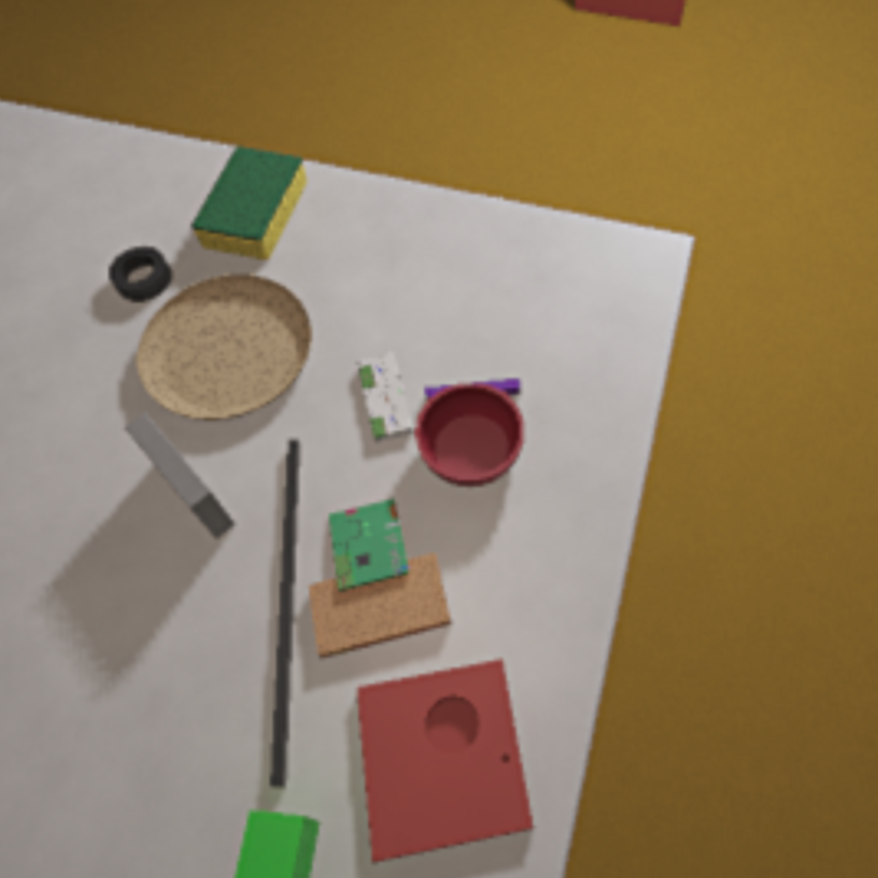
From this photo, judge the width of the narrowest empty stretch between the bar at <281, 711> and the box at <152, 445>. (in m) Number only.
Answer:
0.040
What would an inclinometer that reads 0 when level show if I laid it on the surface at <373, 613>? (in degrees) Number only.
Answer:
0
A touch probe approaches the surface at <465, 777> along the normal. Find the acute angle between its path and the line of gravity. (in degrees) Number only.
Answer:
0
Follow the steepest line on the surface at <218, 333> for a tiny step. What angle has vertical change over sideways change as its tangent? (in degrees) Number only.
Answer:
0
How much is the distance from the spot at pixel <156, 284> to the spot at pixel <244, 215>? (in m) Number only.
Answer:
0.105
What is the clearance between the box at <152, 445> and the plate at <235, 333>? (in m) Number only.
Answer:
0.026
